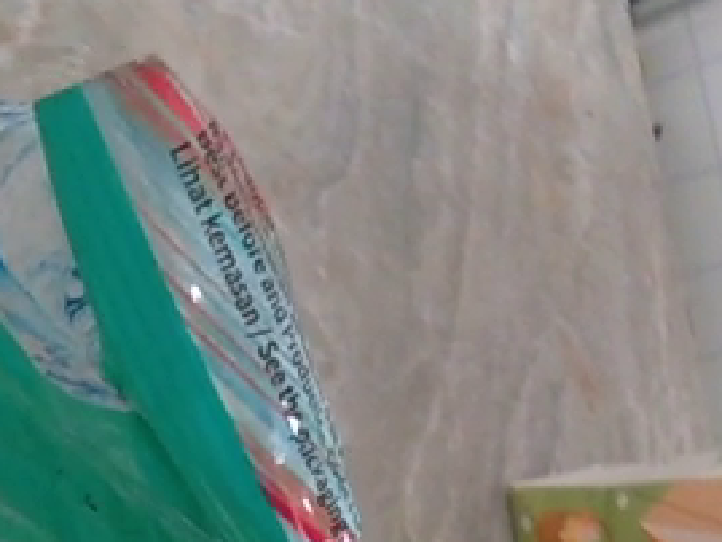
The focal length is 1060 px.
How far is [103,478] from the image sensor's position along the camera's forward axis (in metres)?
0.10

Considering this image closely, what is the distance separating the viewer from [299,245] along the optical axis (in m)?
0.48

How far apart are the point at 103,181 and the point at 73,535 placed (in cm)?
3.6

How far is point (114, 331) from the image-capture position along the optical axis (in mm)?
91

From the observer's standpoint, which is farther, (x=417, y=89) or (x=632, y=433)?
(x=632, y=433)

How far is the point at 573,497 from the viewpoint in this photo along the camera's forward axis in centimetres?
52.3

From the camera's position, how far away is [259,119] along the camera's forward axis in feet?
1.58

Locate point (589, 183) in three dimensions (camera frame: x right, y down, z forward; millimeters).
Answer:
(153, -57, 714)

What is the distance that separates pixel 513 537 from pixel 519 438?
2.24 inches

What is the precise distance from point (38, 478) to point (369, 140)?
17.66 inches

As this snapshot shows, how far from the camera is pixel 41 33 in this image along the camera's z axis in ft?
1.33

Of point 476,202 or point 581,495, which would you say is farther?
point 476,202

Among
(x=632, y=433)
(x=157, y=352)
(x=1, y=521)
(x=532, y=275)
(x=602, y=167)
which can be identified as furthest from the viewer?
(x=602, y=167)

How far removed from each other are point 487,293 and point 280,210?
0.513 ft

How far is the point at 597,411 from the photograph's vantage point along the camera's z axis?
0.65 m

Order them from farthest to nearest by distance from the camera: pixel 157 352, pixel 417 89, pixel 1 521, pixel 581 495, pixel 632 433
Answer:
pixel 632 433 → pixel 417 89 → pixel 581 495 → pixel 1 521 → pixel 157 352

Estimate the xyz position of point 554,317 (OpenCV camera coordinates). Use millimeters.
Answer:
(117, 29, 637)

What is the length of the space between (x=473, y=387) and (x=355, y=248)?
0.10m

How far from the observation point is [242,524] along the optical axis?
0.09 meters

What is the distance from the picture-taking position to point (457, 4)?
25.30 inches

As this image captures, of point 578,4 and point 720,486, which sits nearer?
point 720,486

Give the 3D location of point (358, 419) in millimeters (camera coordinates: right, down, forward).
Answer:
(-1, 69, 480)
